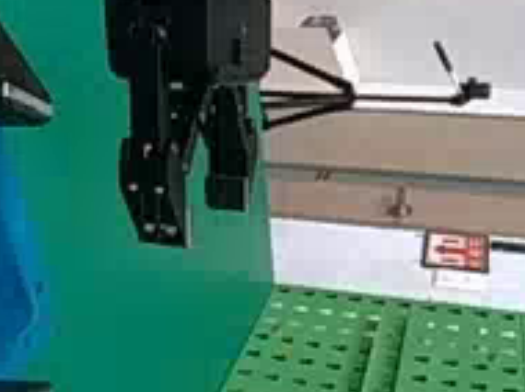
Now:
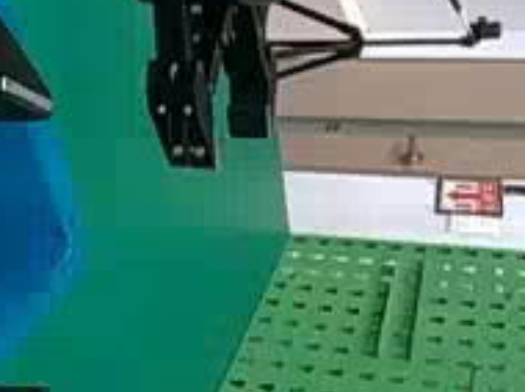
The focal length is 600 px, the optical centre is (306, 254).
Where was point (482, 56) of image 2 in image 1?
[472, 112]
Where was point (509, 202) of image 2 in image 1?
[496, 259]
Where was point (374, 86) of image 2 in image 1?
[365, 138]
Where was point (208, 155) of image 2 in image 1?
[180, 234]
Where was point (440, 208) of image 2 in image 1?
[427, 262]
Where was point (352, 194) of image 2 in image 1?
[339, 244]
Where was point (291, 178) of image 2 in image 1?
[279, 226]
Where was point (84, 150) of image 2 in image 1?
[64, 203]
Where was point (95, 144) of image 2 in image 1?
[76, 197]
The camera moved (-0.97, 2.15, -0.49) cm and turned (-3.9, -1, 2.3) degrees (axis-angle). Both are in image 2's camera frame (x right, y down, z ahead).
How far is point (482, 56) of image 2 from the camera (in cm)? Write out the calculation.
In image 1: (472, 112)
Lens distortion: small
Corrected for the turn = (472, 112) rotated by (3.9, 1, -2.3) degrees = (480, 60)
Shift in y = 60 - 56 = 4 px, too small to triangulate
Depth ≈ 248.6 cm
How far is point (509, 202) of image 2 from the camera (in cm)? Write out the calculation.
In image 1: (496, 259)
Lens distortion: small
Corrected for the turn = (496, 259) rotated by (3.9, 1, -2.3) degrees = (507, 210)
Shift in y = 210 - 202 = 8 px, too small to triangulate
Depth ≈ 155.6 cm
